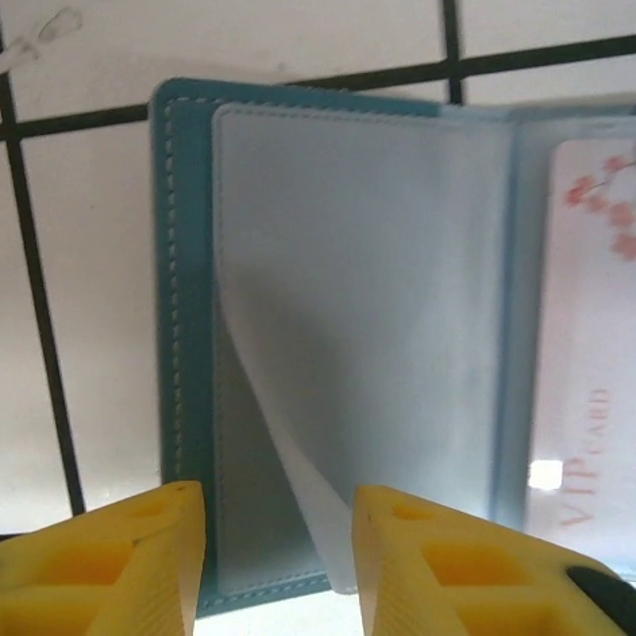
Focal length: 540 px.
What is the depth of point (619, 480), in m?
0.114
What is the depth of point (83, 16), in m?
0.117
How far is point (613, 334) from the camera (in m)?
0.109
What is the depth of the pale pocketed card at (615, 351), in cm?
11.7
